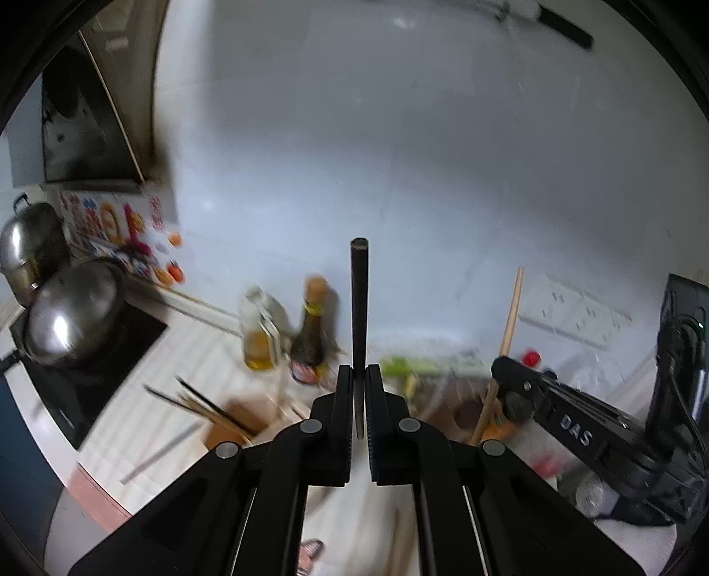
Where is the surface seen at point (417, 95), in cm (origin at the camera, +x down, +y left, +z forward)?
(-24.4, -7.2, 24.9)

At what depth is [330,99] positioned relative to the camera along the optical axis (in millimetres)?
272

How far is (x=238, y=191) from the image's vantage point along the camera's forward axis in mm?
381

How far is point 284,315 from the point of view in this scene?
53.4 cm

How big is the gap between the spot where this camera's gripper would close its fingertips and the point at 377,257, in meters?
0.294

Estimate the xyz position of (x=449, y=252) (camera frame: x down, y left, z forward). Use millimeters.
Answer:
(-71, -134, 371)

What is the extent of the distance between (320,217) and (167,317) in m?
0.502

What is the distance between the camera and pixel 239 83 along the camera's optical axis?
0.266m

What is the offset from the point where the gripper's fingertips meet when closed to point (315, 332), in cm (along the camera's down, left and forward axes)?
(1.6, 6.8, 31.9)

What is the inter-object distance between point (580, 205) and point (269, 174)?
1.486ft

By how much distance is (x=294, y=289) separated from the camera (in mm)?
484

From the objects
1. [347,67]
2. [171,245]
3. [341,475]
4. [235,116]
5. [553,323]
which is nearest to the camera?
[341,475]

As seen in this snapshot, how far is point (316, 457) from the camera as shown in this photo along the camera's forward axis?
66mm

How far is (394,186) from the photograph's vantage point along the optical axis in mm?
331

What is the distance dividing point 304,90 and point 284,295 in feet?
1.165

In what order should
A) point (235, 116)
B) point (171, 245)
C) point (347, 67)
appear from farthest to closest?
point (171, 245) > point (235, 116) > point (347, 67)

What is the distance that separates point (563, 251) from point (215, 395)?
0.664 meters

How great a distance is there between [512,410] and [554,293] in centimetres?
20.3

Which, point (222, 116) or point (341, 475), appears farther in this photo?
point (222, 116)

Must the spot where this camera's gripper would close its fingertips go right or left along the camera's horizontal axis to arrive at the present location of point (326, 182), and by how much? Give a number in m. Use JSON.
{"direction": "left", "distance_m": 0.041}

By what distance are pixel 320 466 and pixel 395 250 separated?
13.99 inches

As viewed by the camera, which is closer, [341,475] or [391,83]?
[341,475]

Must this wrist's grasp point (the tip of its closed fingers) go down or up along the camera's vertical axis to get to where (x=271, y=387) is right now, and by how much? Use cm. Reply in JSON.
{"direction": "down", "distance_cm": 13.8}

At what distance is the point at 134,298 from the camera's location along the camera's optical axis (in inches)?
23.25

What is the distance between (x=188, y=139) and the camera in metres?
0.332

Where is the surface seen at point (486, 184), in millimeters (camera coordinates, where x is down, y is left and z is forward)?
(-149, -167, 297)

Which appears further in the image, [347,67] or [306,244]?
[306,244]
